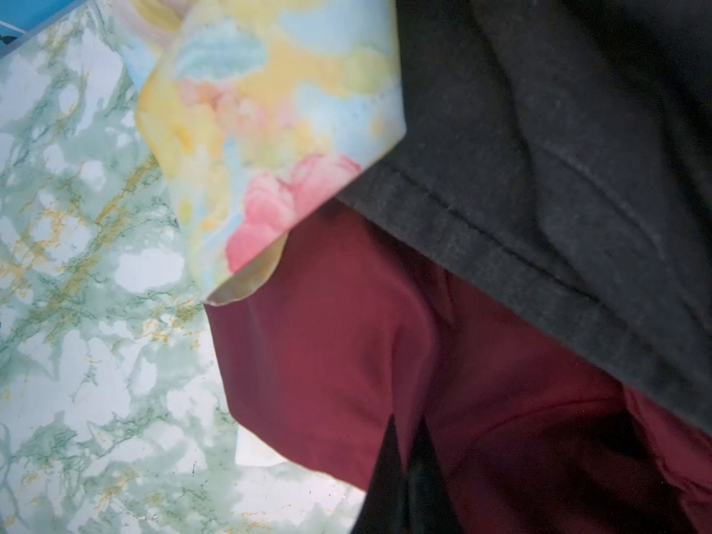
- Q: distance between the spot at 109,504 and the black woven garment at pixel 598,161?
- About 47.5cm.
- Q: distance between the spot at 485,162 and the spot at 46,455?
- About 50.6cm.
- Q: distance between the spot at 496,230 and the spot at 657,85?
- About 4.5cm.
- Q: distance between the spot at 288,80 and the spot at 430,101?
- About 3.4cm.
